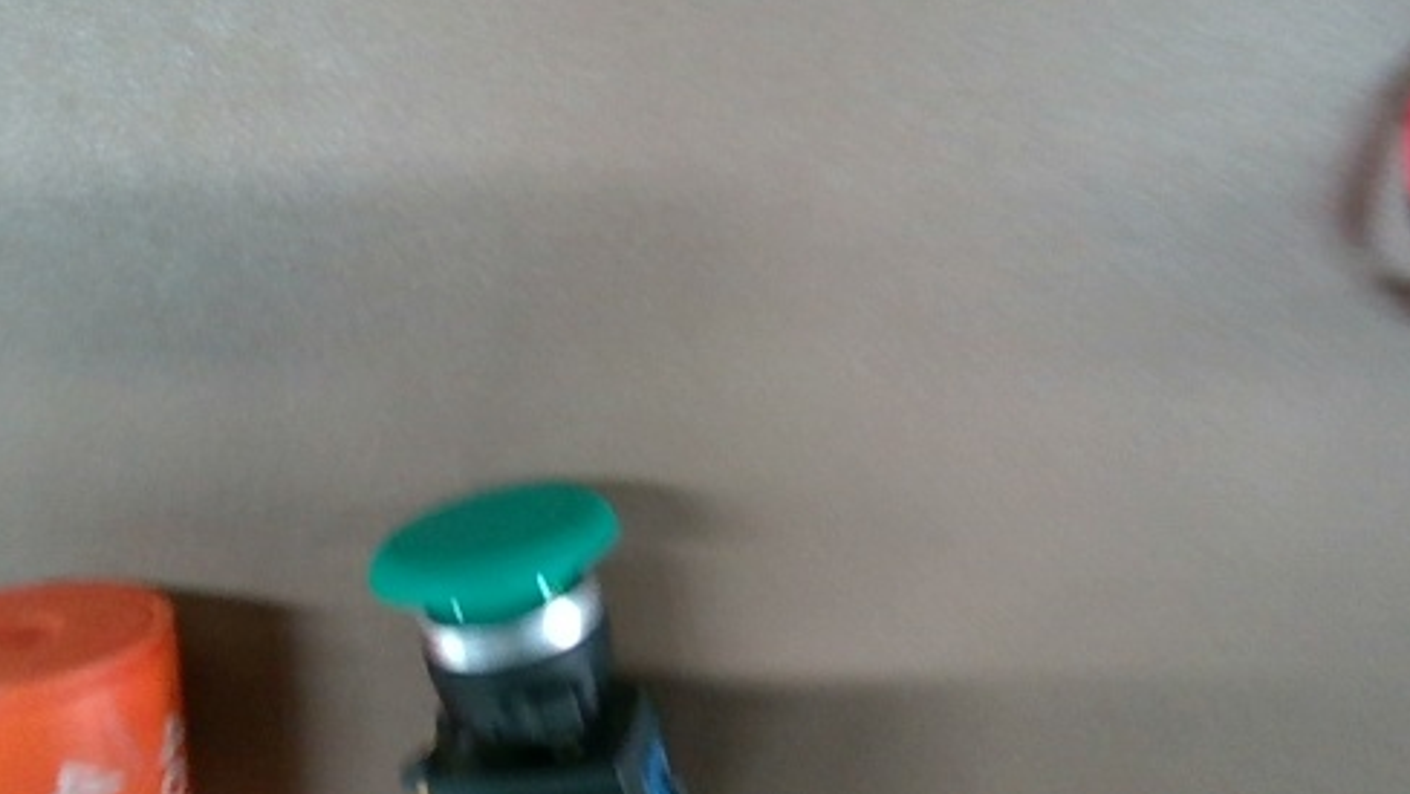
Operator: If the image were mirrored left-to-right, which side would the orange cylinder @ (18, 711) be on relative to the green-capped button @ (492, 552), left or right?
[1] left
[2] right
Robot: [2]
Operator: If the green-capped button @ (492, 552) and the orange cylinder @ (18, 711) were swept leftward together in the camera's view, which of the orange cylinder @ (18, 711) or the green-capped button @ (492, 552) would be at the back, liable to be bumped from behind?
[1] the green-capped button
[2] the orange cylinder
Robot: [1]
